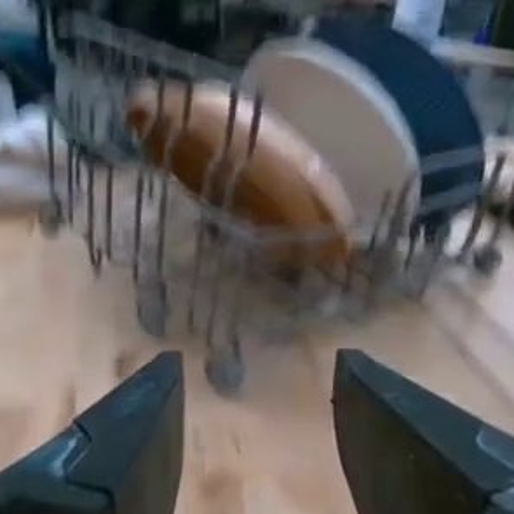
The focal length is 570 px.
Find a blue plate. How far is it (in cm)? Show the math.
Position in the image: (422, 84)
Edge pixels: (364, 20), (471, 201)
Size in the image = √((471 - 364)² + (201 - 20)²) = 210 px
Physical size ≈ 18.3 cm
Distance = focal length × physical size / size in the image = 570 × 18.3 / 210 = 49.7 cm
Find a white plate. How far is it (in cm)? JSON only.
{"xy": [324, 94], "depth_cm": 43.4}
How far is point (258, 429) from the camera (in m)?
0.316
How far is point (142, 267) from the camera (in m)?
0.475
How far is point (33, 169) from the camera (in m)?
0.598
